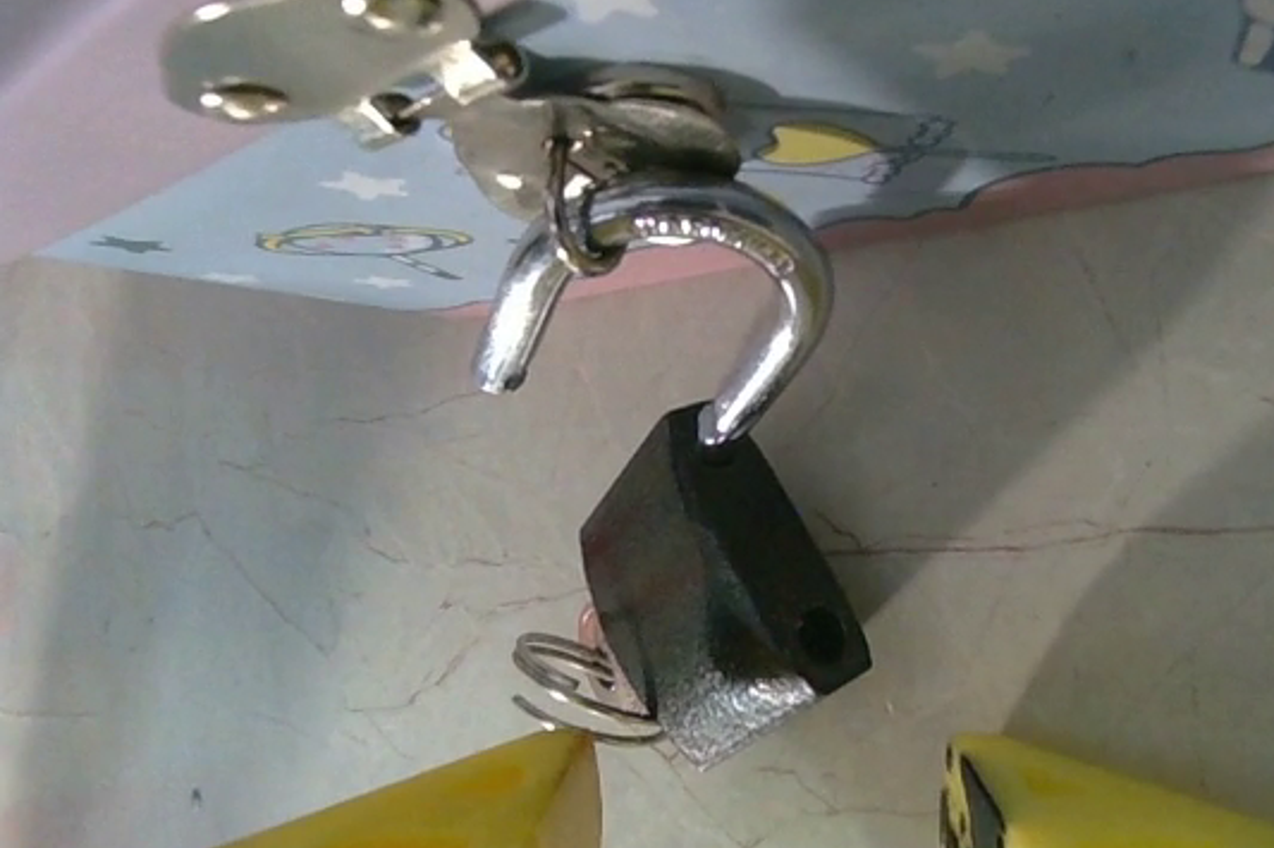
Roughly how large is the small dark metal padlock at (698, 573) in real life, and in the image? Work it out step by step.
Physical size: about 3.0 cm
Opposite edges: (630, 462), (785, 715)
Apparent size = sqrt((785 - 630)^2 + (715 - 462)^2) = 297 px
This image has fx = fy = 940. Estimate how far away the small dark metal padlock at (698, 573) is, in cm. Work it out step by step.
Depth = focal length * physical size / apparent size = 940 * 3.0 / 297 = 9.5 cm
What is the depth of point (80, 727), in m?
0.22
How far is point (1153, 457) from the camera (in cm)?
8.0
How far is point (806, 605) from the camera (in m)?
0.09
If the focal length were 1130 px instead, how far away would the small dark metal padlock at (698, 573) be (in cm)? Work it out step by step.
Depth = focal length * physical size / apparent size = 1130 * 3.0 / 297 = 11.4 cm
